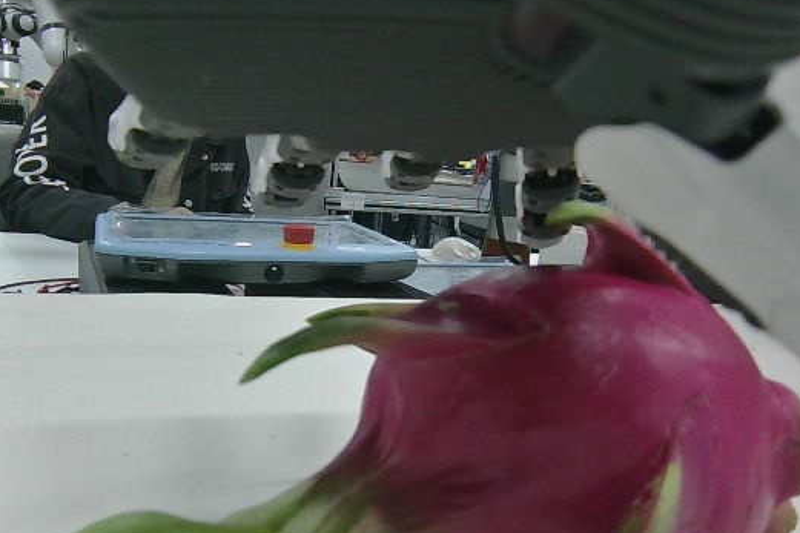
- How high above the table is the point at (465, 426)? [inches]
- Around 2.8in
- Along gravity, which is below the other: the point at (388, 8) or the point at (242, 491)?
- The point at (242, 491)
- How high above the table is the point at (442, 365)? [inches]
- Around 3.3in
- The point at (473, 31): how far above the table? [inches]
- Around 5.7in
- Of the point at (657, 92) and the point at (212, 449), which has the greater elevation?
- The point at (657, 92)
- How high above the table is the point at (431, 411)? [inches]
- Around 2.8in
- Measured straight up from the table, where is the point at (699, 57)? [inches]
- Around 5.6in
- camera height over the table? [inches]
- Around 5.3in
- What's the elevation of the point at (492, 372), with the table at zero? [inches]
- Around 3.3in
